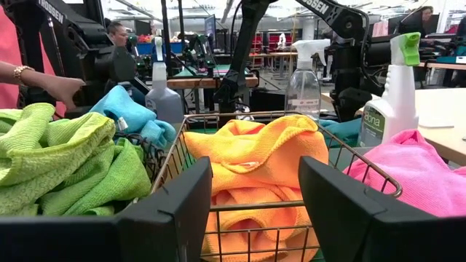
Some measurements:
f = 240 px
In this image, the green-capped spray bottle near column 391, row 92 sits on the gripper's right.
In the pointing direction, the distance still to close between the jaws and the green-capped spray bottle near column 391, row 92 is 13.2 inches.
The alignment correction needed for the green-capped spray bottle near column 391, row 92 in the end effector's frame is 11.1 inches to the right and 1.2 inches down.
